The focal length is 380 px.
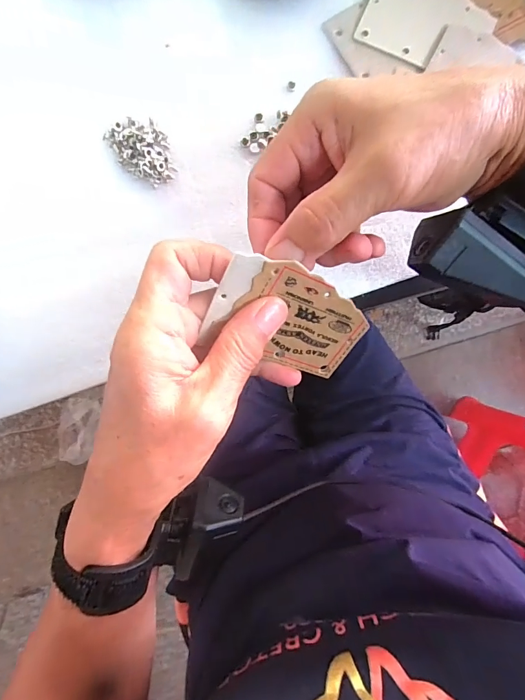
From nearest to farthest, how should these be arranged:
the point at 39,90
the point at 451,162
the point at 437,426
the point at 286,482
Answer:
the point at 451,162 < the point at 39,90 < the point at 286,482 < the point at 437,426

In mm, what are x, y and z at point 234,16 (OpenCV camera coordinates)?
(-20, -236, 266)

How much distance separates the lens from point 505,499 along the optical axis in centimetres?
95.2

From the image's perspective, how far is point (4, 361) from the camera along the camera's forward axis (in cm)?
25.4

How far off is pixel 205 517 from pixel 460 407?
0.928 m

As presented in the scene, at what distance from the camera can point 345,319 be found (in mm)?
196

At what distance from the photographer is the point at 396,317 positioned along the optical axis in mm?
1020

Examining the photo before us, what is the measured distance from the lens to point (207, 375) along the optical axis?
0.166 m

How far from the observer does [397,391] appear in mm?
476

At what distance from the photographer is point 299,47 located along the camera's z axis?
26.5 centimetres

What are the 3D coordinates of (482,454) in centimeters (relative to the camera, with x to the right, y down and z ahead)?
(46.4, 22.0, 79.4)

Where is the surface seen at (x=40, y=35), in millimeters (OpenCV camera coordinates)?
(-148, -209, 250)

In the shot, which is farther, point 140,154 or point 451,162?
point 140,154

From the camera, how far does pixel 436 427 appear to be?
1.517ft

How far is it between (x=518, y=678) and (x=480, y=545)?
154 millimetres

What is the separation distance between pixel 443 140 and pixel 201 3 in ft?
0.765

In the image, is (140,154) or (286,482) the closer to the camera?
(140,154)

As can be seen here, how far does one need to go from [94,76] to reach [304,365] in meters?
0.241

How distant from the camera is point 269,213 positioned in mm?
180

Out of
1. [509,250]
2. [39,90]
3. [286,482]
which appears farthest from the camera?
[286,482]

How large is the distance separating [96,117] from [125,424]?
0.708 feet

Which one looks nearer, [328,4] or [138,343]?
[138,343]

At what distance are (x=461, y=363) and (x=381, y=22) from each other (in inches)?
36.45
